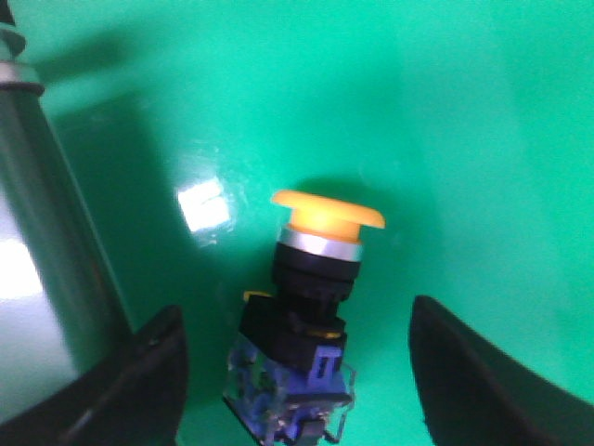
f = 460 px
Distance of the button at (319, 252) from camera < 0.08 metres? No
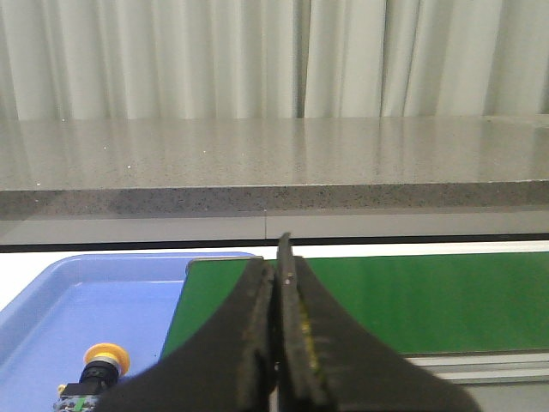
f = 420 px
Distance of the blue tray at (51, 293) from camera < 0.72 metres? Yes
